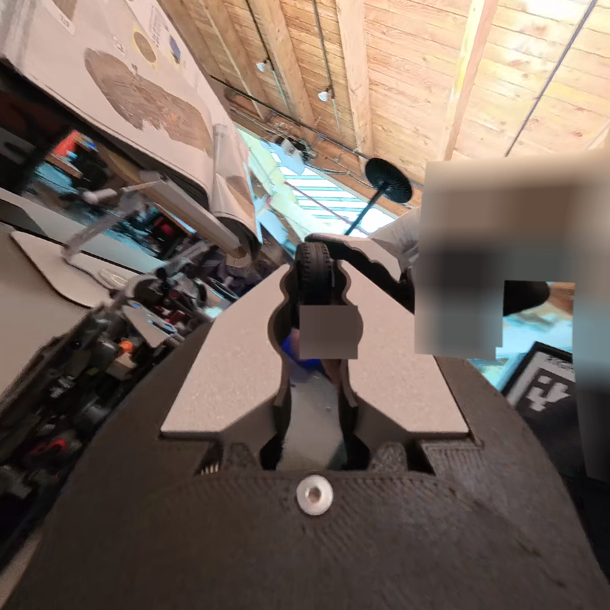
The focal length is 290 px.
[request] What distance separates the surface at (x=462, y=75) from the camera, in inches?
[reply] 89.9
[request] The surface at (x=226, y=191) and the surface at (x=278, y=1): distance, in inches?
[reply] 170.7
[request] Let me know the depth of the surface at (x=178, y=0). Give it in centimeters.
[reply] 452.8
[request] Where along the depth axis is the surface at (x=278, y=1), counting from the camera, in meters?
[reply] 3.241
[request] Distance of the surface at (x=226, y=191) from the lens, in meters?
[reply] 0.481
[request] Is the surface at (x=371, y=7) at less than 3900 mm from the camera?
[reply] yes
